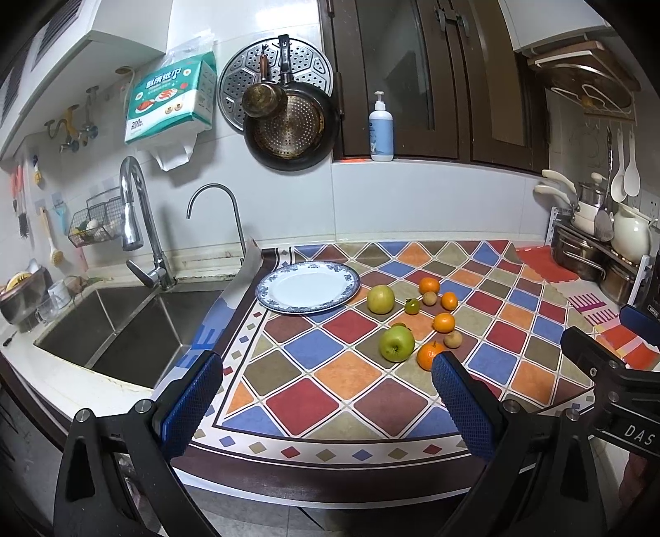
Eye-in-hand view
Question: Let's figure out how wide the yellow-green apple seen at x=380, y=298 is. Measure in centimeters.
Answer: 5.0 centimeters

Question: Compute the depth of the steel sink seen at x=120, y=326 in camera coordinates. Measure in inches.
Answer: 18.6 inches

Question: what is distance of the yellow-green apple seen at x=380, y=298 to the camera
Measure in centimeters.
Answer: 42.4 centimeters

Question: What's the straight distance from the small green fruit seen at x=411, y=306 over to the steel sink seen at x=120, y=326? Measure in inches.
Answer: 26.5 inches

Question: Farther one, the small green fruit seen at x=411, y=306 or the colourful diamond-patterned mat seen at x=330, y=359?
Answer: The small green fruit

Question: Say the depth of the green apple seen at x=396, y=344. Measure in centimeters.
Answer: 32.1 centimeters

